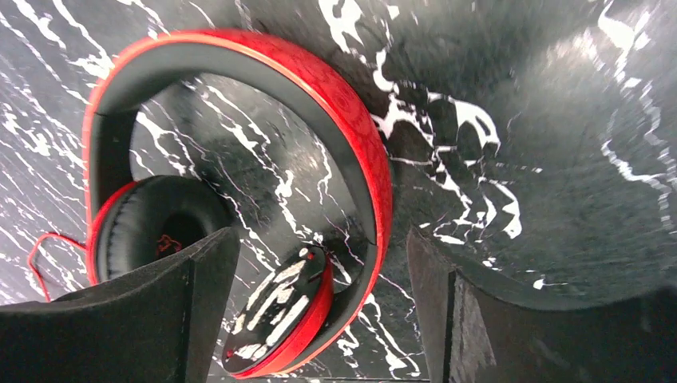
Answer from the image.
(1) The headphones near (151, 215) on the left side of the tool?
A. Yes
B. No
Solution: A.
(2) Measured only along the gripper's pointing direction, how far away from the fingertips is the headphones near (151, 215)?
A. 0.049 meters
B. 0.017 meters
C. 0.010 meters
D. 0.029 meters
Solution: D.
